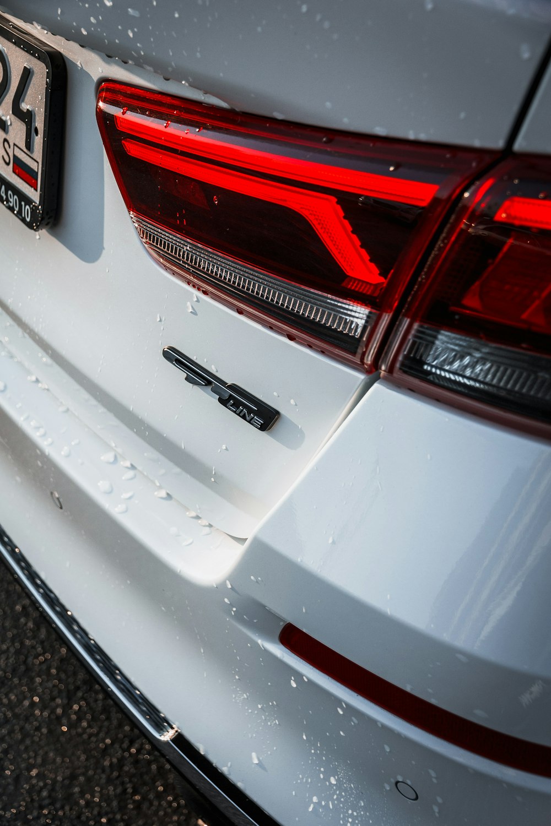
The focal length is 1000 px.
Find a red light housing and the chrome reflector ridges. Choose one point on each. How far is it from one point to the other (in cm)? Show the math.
Red light housing: pixel (281, 211), depth ≈ 71.9 cm
Chrome reflector ridges: pixel (259, 285), depth ≈ 75.6 cm
Offset in the image plane ≈ 5.1 cm
Depth offset = 75.6 - 71.9 = 3.7 cm
Straight-line distance = sqrt(offset in the image plane^2 + depth offset^2) = sqrt(5.1^2 + 3.7^2) = 6.3 cm
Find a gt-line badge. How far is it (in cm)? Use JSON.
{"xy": [225, 391], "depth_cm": 80.6}
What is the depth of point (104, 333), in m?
0.910
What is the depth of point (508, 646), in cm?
67.0
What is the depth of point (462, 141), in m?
0.647
